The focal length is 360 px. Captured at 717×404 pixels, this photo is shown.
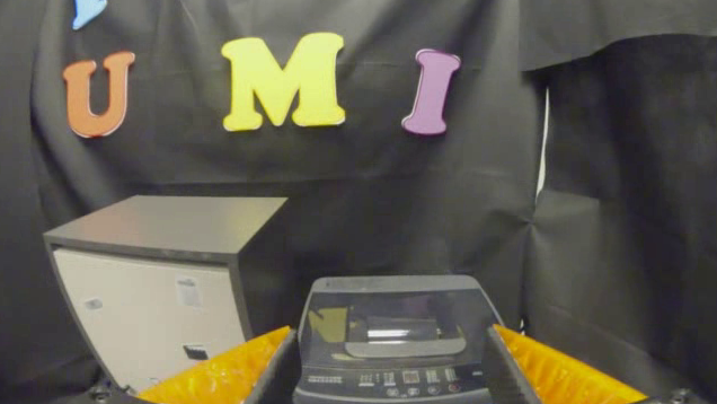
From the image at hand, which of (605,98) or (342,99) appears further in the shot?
(342,99)

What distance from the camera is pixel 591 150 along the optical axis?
2.576 feet

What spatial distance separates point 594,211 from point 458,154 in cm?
46.2

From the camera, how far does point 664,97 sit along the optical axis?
466 millimetres

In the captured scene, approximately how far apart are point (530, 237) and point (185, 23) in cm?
130.6

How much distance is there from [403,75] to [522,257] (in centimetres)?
73.8

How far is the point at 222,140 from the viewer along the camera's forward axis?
39.30 inches

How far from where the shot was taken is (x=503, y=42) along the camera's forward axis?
0.952 metres

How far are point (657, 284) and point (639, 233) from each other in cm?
14.6

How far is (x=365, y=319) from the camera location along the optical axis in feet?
2.311

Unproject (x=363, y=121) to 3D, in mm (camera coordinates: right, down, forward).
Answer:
(12, -267, 1028)

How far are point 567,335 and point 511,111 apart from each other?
784mm

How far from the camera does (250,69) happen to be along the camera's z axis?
36.78 inches

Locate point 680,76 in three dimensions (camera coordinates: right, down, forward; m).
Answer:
(0.558, -0.257, 0.406)

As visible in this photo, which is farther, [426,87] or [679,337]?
[426,87]

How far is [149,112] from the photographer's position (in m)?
0.952

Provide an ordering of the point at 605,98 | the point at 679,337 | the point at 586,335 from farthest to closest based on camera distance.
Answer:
the point at 586,335
the point at 605,98
the point at 679,337

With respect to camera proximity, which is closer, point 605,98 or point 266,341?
point 266,341

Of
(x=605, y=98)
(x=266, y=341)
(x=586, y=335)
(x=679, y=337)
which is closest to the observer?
(x=266, y=341)

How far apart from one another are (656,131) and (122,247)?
95.7 centimetres

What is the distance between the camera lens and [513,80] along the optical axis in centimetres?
96.8

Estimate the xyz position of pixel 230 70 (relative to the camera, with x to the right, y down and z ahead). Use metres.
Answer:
(-0.379, -0.426, 0.937)

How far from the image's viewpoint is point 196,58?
91.7 centimetres
